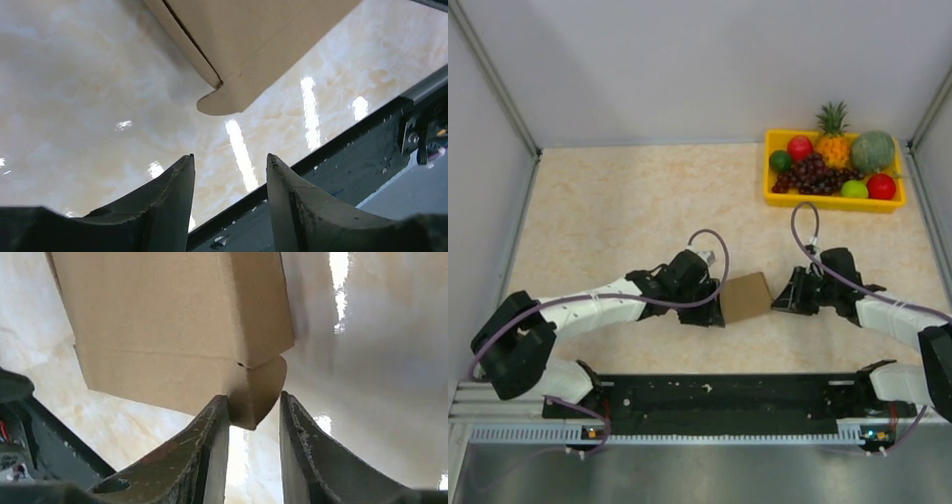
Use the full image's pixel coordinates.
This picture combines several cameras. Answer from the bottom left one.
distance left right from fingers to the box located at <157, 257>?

Something like 3.4 cm left.

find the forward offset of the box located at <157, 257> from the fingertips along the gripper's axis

It's 3.8 cm.

